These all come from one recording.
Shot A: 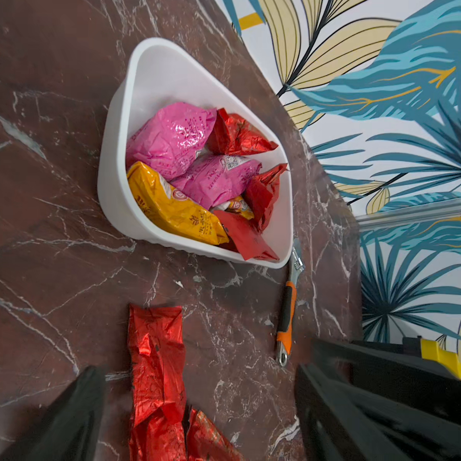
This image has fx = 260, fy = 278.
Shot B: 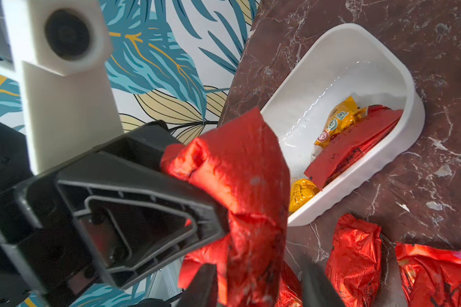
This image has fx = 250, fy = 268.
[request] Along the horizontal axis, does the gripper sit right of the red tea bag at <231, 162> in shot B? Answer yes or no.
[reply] Yes.
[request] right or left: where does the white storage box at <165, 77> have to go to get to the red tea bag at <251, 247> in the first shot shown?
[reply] Right.
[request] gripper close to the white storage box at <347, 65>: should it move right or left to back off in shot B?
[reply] Left.
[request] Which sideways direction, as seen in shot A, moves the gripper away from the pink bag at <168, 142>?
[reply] Right.
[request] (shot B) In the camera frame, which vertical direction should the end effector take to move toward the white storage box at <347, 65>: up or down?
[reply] Up.
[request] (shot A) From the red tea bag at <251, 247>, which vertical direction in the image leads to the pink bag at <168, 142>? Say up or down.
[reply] Up.
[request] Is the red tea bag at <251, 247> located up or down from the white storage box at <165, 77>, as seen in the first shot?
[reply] Down.
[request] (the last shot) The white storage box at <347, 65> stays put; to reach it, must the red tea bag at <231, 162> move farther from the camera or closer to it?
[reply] Farther.
